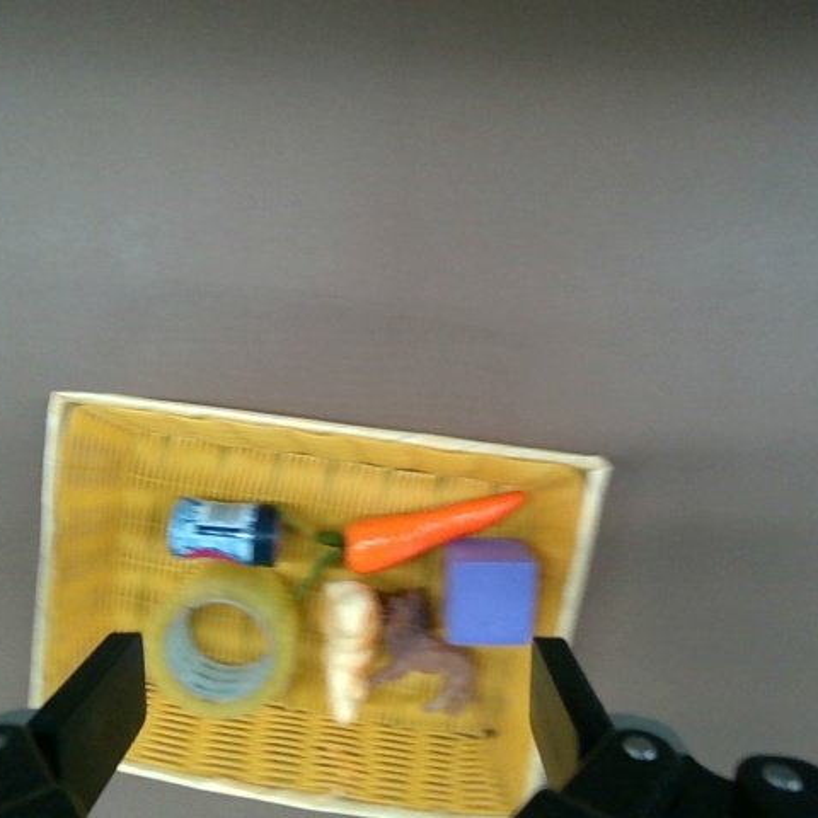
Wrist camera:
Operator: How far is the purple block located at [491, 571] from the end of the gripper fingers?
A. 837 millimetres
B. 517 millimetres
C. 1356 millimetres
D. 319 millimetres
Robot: D
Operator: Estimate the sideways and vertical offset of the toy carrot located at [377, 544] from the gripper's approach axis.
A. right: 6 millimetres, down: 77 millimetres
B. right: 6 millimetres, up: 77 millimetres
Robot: A
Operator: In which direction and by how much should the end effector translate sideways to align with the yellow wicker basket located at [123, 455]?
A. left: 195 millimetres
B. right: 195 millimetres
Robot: A
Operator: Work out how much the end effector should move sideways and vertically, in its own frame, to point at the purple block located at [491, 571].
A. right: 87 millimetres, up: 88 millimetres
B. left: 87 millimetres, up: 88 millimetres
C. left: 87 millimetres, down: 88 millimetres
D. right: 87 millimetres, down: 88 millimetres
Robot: D
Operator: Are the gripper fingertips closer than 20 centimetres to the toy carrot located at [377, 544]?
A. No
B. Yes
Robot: A
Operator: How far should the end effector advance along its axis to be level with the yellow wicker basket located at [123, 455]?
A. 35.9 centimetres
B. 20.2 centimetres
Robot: A
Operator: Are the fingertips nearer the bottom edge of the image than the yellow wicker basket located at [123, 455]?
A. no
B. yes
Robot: B
